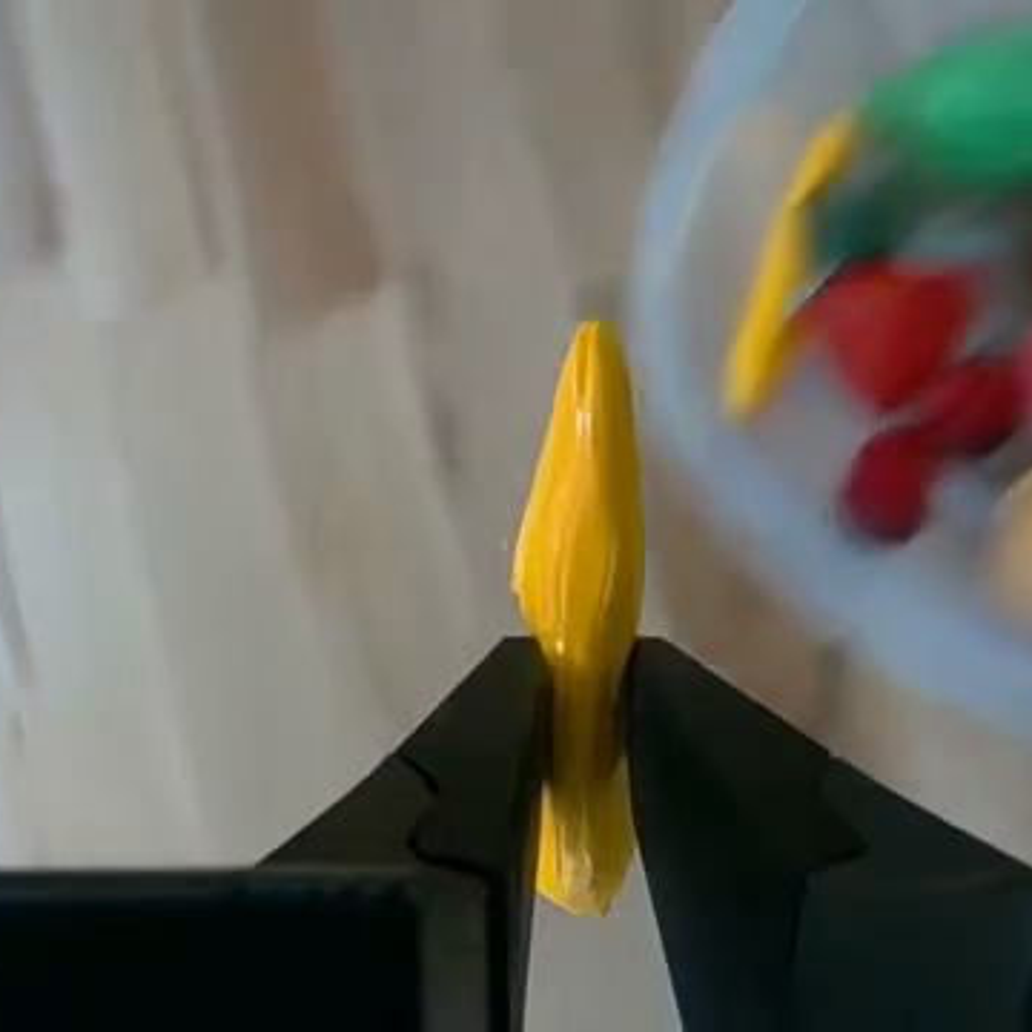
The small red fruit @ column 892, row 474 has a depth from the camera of 6 inches.
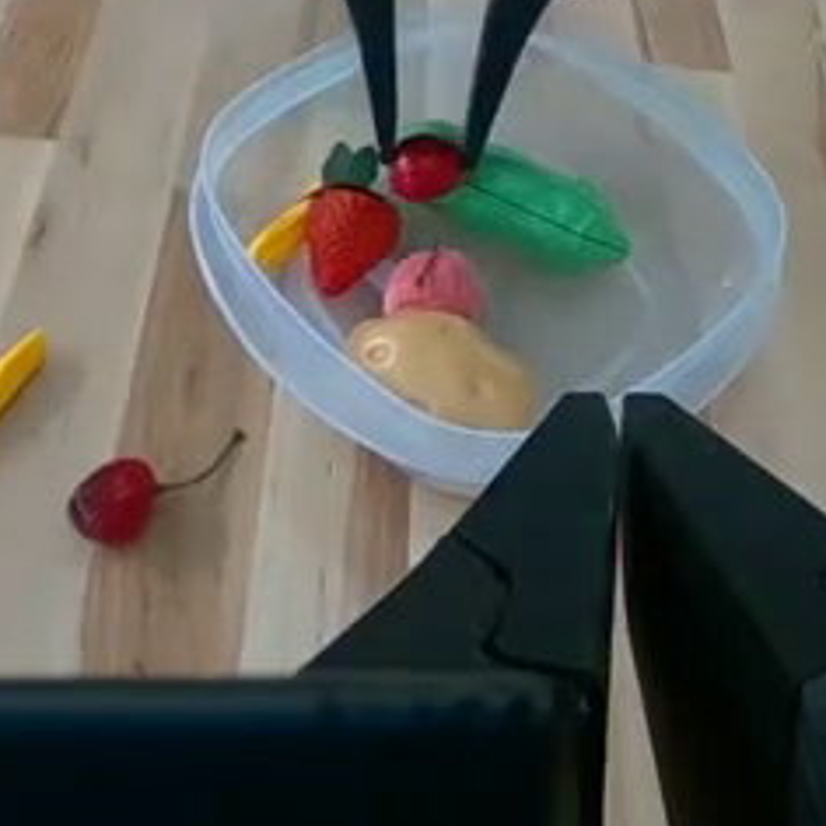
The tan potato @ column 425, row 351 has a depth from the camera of 13 inches.
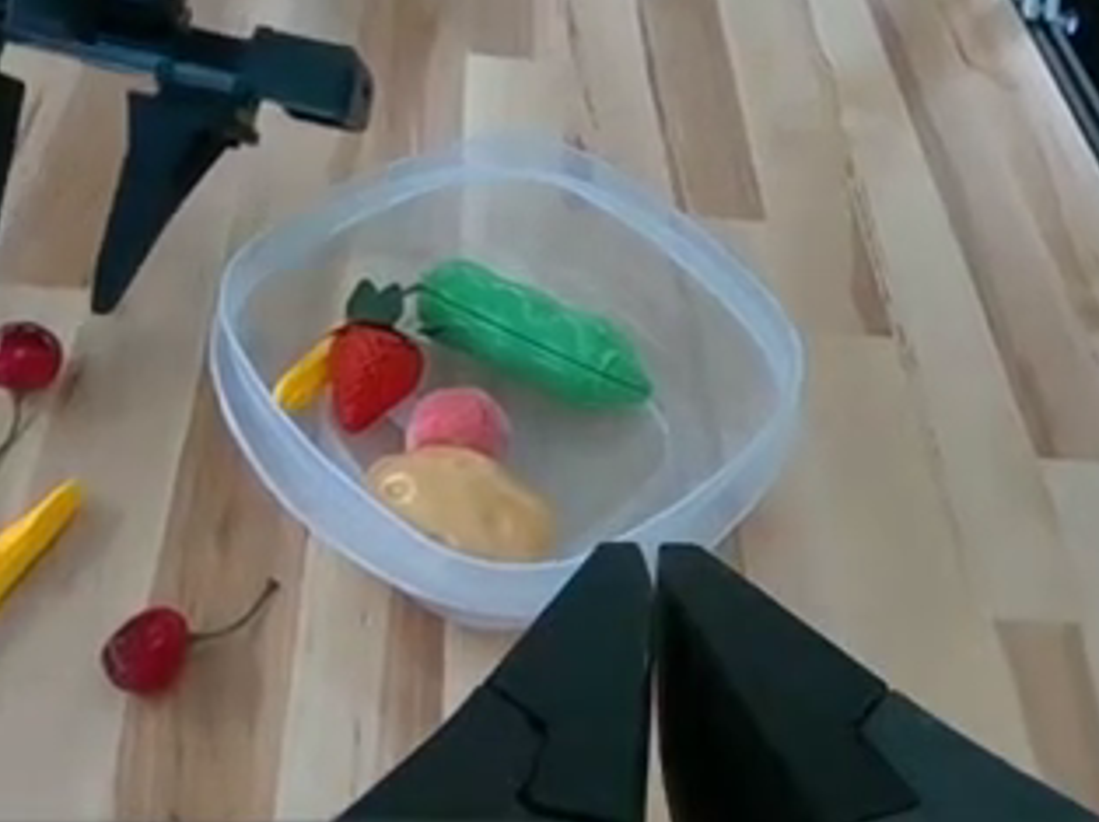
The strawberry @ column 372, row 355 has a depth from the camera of 15 inches.
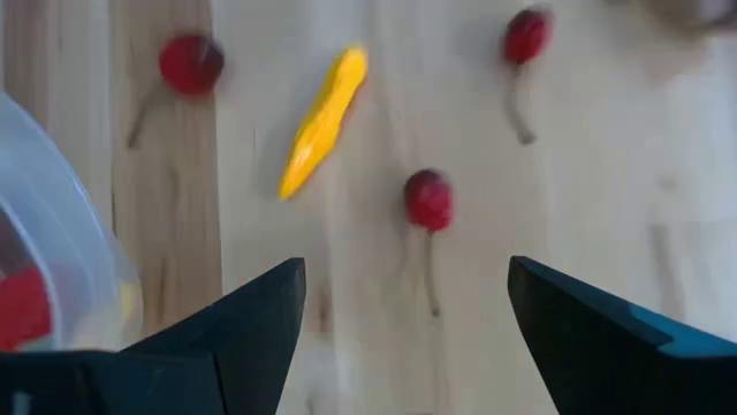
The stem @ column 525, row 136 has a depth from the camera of 6 inches.
